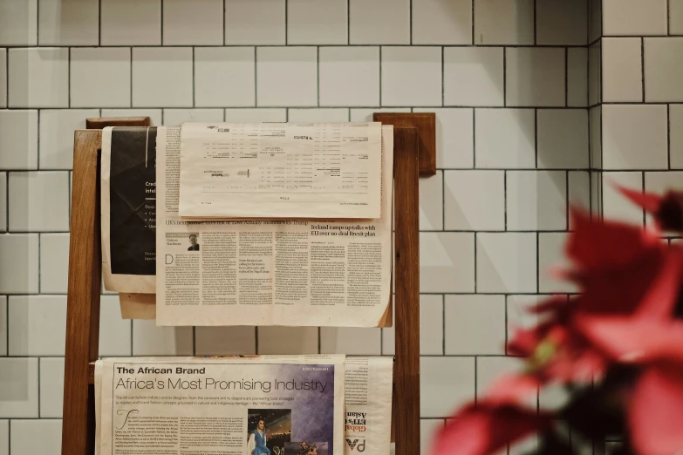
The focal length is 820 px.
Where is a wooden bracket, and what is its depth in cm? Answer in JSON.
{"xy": [117, 122], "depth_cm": 141.3}
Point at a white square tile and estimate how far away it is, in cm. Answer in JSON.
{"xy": [634, 137], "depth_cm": 134.2}
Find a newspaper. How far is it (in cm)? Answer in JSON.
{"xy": [269, 262], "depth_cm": 121.5}
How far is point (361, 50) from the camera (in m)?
1.430
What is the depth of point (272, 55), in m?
1.434
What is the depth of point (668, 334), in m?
0.594
